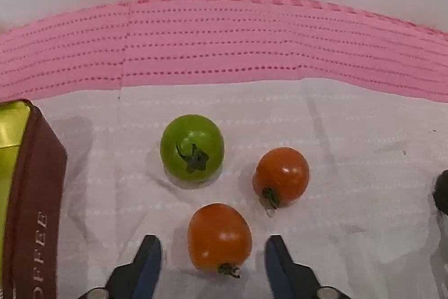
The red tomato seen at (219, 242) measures 3.2 cm across.
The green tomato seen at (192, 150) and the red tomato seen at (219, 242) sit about 4.9 cm from each other.
